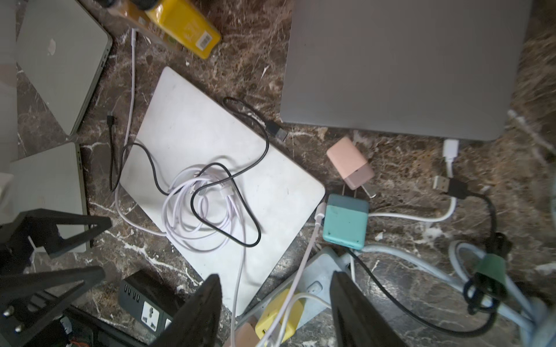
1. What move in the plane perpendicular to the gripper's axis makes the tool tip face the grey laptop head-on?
Right by 128 mm / up by 95 mm
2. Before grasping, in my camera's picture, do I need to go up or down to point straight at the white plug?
Up
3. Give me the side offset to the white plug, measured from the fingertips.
Right by 165 mm
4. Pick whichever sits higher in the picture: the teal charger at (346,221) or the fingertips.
The teal charger at (346,221)
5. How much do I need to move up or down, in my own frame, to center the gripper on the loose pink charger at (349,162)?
Up by 11 mm
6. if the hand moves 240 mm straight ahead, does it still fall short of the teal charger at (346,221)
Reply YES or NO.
NO
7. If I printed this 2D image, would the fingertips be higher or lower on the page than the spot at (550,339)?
Higher
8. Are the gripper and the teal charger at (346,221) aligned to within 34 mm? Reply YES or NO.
NO
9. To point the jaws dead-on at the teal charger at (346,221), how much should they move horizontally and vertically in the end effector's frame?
Right by 70 mm / down by 44 mm
